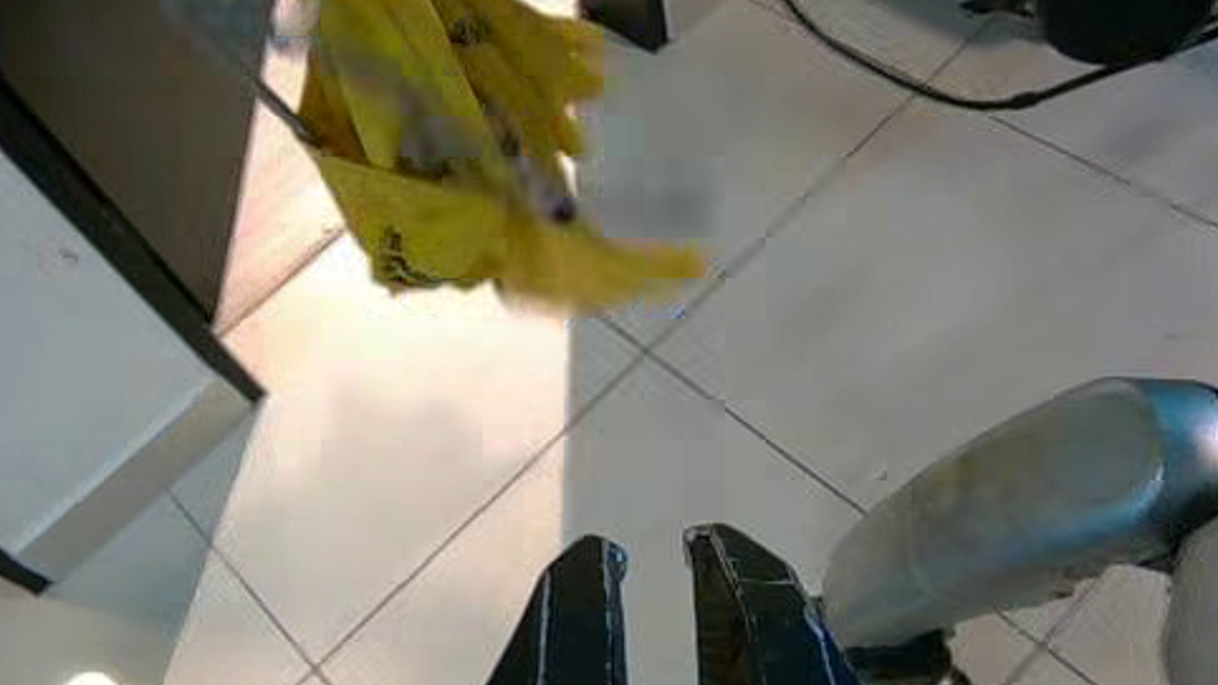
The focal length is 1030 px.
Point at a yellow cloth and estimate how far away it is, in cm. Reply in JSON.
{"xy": [443, 87], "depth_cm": 39.8}
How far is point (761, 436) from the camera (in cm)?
110.1
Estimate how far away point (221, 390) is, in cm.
122.6
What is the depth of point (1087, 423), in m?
0.465
